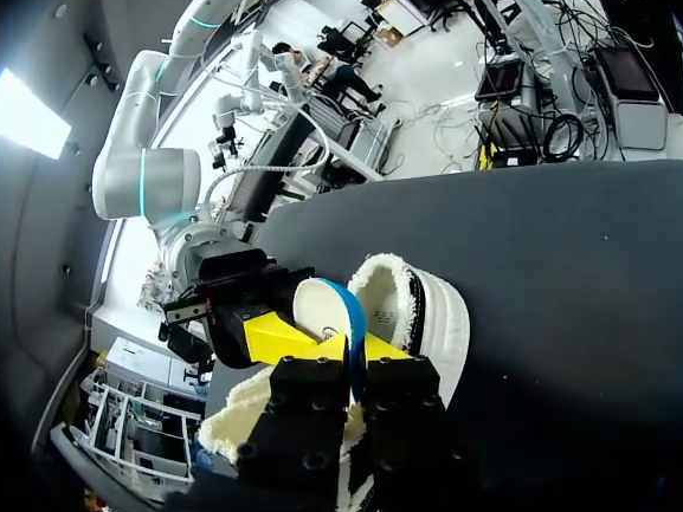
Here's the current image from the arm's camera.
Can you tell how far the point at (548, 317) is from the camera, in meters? 0.091
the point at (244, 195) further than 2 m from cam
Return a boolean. false
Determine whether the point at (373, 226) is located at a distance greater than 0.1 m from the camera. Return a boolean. true
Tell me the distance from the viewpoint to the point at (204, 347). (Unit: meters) 2.811
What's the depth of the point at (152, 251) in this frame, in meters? 3.480
